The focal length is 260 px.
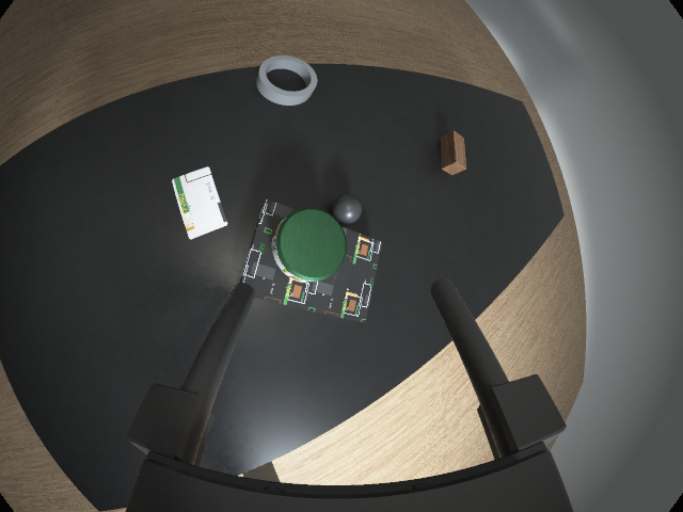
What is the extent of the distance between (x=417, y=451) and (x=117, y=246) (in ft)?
5.409

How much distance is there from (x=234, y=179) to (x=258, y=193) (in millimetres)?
39

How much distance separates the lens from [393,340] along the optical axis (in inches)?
15.71

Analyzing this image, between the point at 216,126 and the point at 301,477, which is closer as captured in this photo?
the point at 216,126

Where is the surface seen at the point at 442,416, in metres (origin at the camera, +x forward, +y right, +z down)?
(1.260, 0.603, 0.961)

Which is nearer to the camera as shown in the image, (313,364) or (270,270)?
(270,270)

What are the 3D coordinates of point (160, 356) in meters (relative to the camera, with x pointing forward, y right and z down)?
(0.250, -0.225, 0.126)

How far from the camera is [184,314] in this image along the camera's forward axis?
0.271 meters

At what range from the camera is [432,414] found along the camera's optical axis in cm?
122.6

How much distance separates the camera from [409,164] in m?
0.453

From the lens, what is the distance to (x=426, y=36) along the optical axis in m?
1.653

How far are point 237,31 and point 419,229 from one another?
1.425 m

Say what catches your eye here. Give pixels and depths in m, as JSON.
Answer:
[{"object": "can", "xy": [308, 244], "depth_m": 0.282}, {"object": "block", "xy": [453, 153], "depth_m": 0.466}, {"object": "card", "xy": [199, 203], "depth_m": 0.291}, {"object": "book", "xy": [318, 296], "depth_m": 0.318}, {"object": "ball", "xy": [346, 208], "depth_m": 0.338}]

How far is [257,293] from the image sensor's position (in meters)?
0.286

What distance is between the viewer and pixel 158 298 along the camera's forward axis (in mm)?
259

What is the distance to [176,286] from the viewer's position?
0.271 meters

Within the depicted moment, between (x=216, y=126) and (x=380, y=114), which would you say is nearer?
(x=216, y=126)

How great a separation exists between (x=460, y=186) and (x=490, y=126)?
34.0cm
